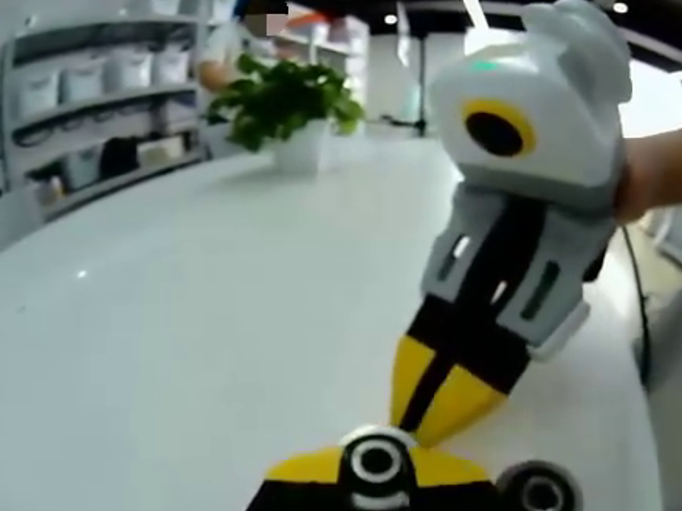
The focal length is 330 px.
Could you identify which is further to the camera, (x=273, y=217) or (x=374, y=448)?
(x=273, y=217)

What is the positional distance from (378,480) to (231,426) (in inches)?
3.36

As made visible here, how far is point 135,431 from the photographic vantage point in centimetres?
13.8

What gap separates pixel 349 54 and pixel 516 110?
4440 mm

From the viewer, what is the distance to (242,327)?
0.742 feet

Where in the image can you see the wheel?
[375,460]

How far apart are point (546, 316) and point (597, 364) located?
0.122m

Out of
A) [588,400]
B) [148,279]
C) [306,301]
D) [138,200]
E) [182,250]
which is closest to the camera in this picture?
[588,400]

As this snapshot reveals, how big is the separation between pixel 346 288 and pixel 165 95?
250.8cm

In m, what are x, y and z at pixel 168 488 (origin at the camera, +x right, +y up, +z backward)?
(-0.085, -0.104, -0.109)

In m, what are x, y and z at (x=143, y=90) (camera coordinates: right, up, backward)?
(-1.265, 1.081, -1.630)

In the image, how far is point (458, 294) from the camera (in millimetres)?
136

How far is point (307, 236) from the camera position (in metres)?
0.386

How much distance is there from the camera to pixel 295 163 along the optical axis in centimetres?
75.6

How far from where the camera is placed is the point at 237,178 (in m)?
0.776

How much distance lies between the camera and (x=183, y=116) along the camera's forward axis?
2.476 meters

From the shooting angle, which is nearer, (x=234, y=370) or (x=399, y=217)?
(x=234, y=370)

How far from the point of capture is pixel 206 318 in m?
0.237
